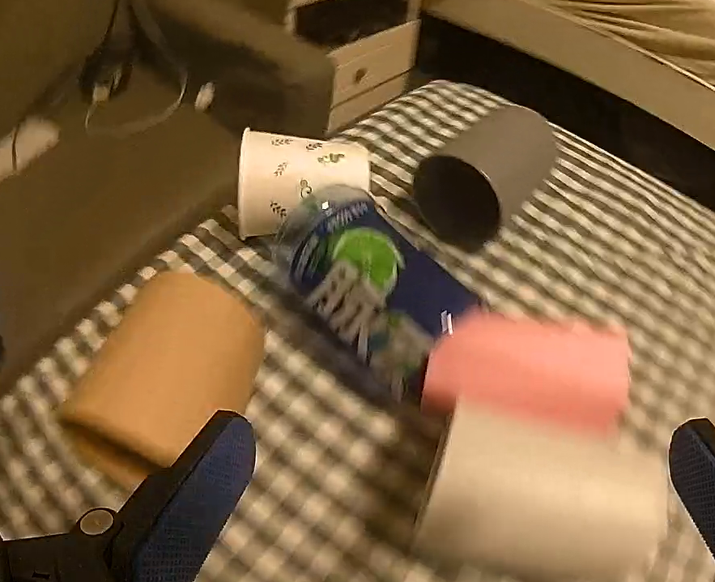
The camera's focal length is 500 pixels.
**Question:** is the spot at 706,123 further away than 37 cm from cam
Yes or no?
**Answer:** Yes.

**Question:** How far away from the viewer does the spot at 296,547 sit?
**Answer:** Around 21.9 cm.

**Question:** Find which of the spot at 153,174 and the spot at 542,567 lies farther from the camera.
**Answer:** The spot at 153,174.

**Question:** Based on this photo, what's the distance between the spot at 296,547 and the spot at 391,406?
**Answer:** Around 9.2 cm.

